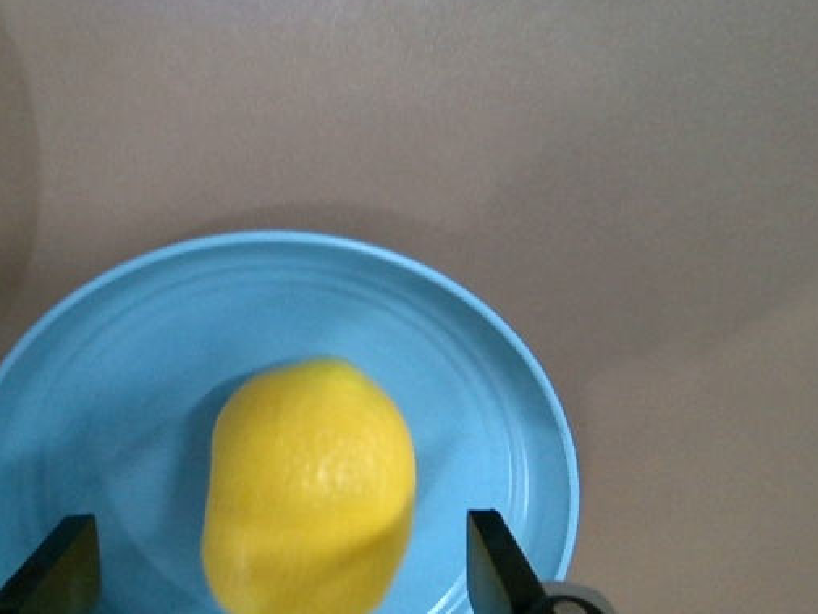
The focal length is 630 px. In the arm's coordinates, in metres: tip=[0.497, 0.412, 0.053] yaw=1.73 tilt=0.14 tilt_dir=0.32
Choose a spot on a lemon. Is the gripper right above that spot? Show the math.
Lemon: at (312, 459)
Where the gripper would land: (285, 500)
Error right in the picture ≈ 0.008 m
Error up in the picture ≈ 0.010 m
Picture right, in the arm's axes = (cos(yaw), sin(yaw)) = (cos(1.73), sin(1.73)) = (-0.159, 0.987)
Picture up, in the arm's axes = (-sin(yaw), cos(yaw)) = (-0.987, -0.159)
Move = error right * picture right + error up * picture up = 0.008 * (-0.159, 0.987) + 0.010 * (-0.987, -0.159) = (-0.011, 0.006) m
Target = tip + move = (0.497, 0.412) + (-0.011, 0.006) = (0.486, 0.418) m
Length of the move = sqrt((-0.011)^2 + 0.006^2) = 0.013 m
Lined up (within 0.02 m)? 0.013 < 0.02, so yes
